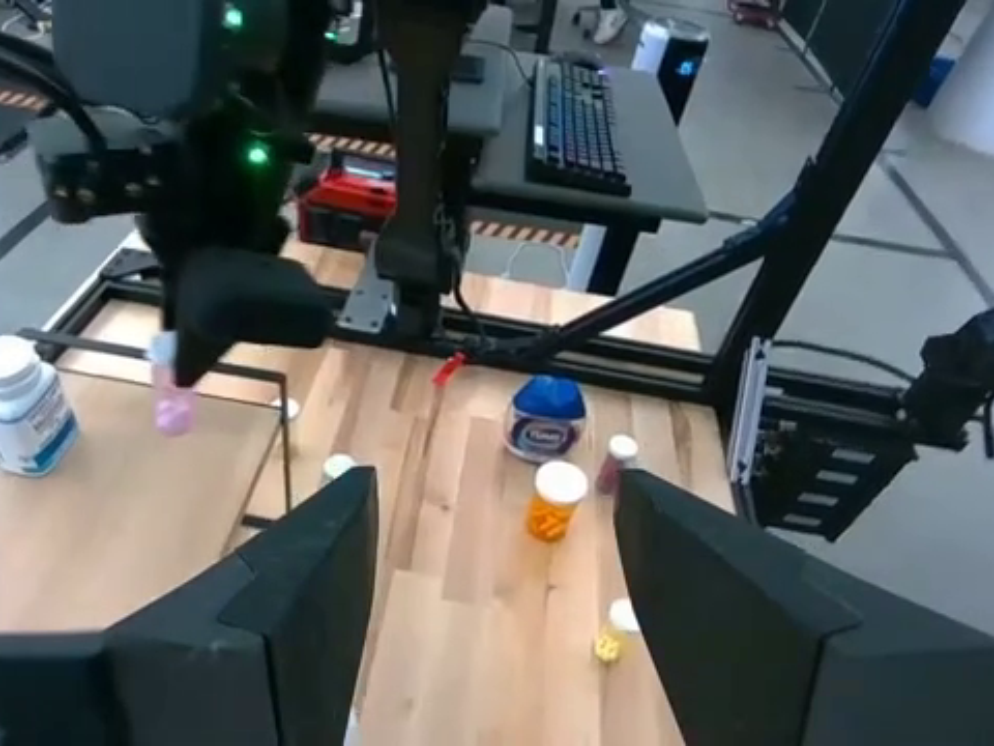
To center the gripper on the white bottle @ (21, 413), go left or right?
left
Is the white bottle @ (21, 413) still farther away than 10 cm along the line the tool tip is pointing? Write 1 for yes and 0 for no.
1
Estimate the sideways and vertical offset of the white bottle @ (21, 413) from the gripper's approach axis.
26.2 cm to the left, 10.0 cm down
